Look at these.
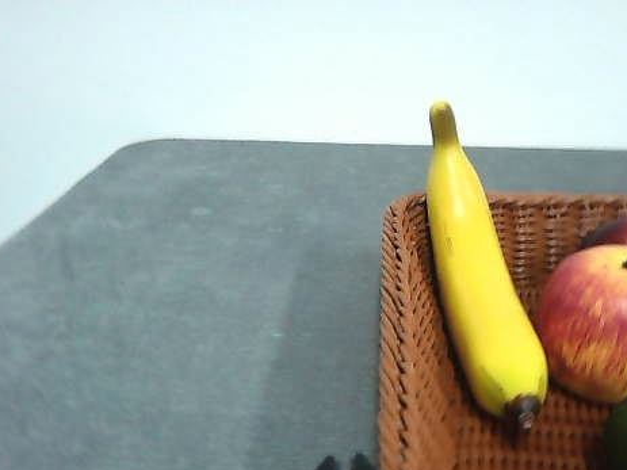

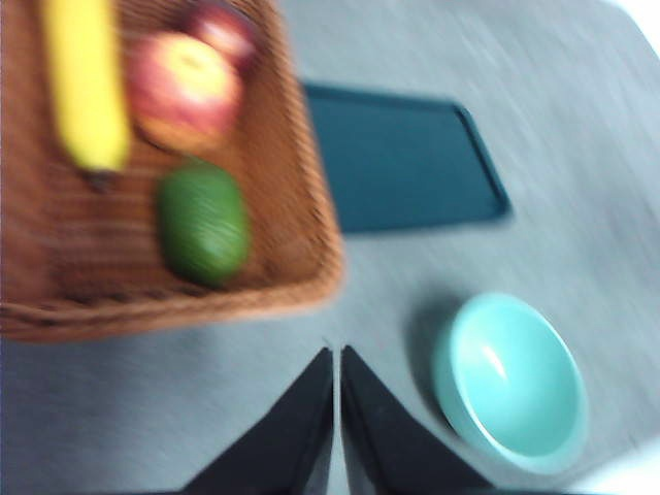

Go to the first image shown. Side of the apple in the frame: right.
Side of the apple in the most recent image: left.
